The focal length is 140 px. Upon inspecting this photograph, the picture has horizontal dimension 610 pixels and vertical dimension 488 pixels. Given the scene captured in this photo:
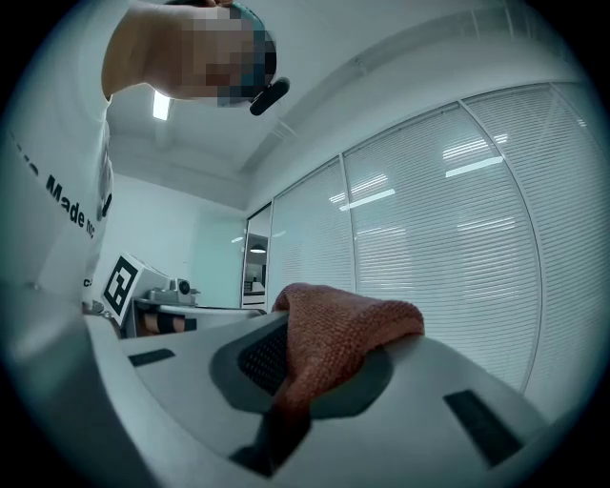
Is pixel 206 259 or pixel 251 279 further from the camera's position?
pixel 251 279

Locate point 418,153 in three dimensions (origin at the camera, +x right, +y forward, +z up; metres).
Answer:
(0.728, 0.700, 0.573)

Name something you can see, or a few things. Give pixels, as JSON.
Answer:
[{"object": "cloth", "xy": [338, 334]}]

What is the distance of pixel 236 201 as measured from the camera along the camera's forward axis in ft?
7.58

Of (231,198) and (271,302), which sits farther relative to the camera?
(231,198)

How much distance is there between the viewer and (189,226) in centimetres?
176.4

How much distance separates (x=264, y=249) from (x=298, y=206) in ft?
4.36

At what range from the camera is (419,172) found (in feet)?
2.28

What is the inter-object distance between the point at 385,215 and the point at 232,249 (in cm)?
218.1

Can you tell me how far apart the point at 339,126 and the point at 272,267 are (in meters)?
1.66

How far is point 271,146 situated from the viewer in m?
2.10

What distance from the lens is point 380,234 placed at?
32.99 inches

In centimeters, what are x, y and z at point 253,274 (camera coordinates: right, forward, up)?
(-90.6, 235.0, -55.6)

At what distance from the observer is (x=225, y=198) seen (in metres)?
2.18

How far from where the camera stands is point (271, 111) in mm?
1437

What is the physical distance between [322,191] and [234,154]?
1901 millimetres

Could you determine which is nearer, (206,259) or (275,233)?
(275,233)

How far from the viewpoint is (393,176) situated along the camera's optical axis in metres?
0.82
